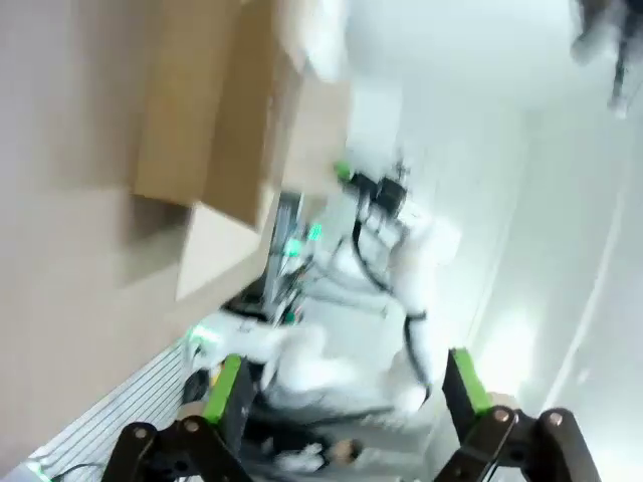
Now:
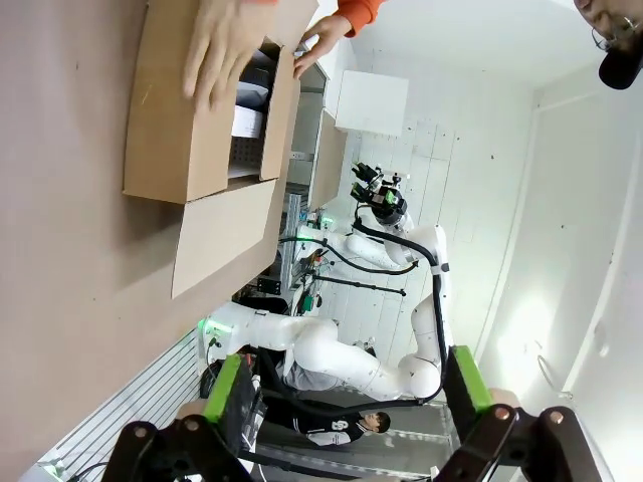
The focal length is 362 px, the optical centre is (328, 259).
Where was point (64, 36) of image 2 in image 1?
[94, 27]
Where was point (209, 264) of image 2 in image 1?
[210, 269]
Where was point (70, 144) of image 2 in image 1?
[89, 135]
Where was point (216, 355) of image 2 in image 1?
[201, 364]
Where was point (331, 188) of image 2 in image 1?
[319, 203]
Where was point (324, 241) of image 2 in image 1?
[309, 257]
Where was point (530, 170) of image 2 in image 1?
[516, 197]
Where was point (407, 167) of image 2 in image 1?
hidden
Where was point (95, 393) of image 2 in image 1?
[90, 390]
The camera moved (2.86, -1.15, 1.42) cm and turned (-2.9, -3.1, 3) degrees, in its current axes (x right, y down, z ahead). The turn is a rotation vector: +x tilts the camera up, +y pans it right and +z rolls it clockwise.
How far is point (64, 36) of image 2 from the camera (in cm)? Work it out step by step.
Match in image 1: (94, 27)
Lens distortion: too large to triangulate
Depth by eye ≈ 23.4 cm
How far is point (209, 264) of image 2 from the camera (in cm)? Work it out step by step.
Match in image 1: (210, 269)
Lens distortion: small
With the camera's turn undone = (210, 269) rotated by (2.9, 3.1, -3) degrees = (232, 256)
Shift in x = 232 − 209 = 23 px
Pixels from centre = 232 − 328 = -96 px
Depth = (focal length × move right − pixels from centre × move ahead) / shift = (362 × 2.86 − (-96) × 1.42) / 23 = (1035.32 − (-136.32)) / 23 = 1171.64 / 23 = 50.9 cm
